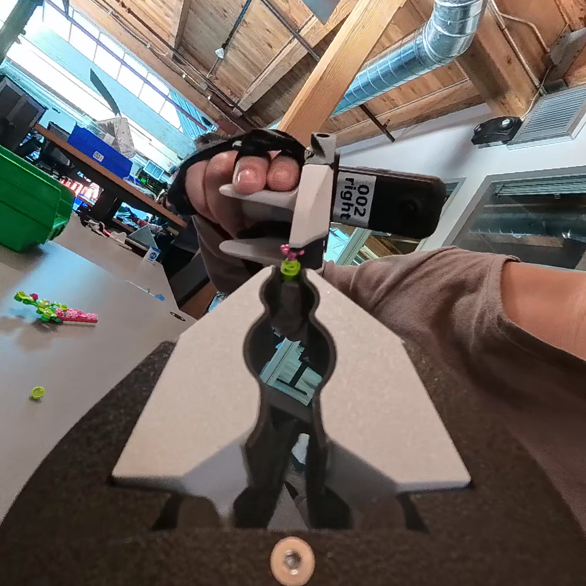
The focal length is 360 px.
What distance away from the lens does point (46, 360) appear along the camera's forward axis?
279mm

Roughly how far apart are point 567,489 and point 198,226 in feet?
1.030

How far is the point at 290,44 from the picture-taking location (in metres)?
3.945

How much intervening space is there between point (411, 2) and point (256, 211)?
3.289 m

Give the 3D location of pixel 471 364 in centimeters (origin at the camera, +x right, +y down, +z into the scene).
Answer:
(14.8, 6.0, 30.2)

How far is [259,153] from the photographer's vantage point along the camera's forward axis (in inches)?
8.90

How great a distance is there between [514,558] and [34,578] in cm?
6.9

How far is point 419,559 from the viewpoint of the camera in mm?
49

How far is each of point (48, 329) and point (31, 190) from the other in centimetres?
23.9

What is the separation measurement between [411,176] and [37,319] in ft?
1.148

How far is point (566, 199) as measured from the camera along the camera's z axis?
7.586 feet

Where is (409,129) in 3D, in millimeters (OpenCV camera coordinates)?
(1190, -1673, 3841)

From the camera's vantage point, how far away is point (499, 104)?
104.76 inches

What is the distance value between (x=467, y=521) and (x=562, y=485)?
0.732 feet

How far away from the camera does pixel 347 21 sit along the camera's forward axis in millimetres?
2042

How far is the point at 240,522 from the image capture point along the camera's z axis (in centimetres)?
22.8

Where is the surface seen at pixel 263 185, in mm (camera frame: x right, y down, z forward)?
(-16, -59, 204)

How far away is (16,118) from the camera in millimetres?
1634
